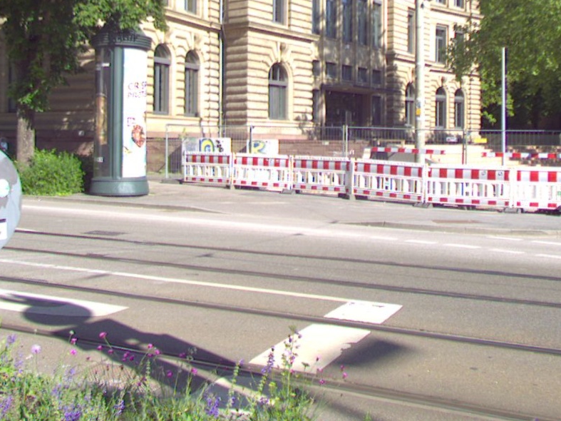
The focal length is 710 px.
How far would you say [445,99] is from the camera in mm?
54152

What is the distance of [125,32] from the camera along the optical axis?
18851 mm

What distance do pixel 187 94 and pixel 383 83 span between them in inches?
659

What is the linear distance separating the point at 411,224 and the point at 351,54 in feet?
98.3

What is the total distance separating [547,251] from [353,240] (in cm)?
283

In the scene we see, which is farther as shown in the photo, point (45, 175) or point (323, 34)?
point (323, 34)

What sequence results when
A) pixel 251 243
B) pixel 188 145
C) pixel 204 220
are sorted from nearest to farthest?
pixel 251 243 < pixel 204 220 < pixel 188 145

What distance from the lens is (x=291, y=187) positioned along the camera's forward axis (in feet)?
69.3

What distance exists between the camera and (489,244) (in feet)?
37.7

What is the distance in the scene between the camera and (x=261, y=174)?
86.6 feet

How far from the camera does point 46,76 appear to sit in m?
19.8

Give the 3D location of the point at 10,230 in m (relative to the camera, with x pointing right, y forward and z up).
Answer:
(-4.64, 12.11, -0.33)

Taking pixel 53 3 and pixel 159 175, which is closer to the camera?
pixel 53 3

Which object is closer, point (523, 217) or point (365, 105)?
point (523, 217)

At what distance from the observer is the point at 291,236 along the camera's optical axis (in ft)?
39.4

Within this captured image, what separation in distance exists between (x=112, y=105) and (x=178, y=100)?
12670mm

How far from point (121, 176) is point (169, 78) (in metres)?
12.9

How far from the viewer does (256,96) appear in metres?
34.0

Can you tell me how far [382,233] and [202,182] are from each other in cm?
1113

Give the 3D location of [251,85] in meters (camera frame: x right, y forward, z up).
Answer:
(-1.36, 33.55, 5.79)

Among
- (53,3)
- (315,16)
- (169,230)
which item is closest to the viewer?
(169,230)

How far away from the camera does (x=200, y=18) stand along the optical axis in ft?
108

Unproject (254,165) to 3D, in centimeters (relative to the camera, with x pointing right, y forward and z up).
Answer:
(-84, 2206, 135)
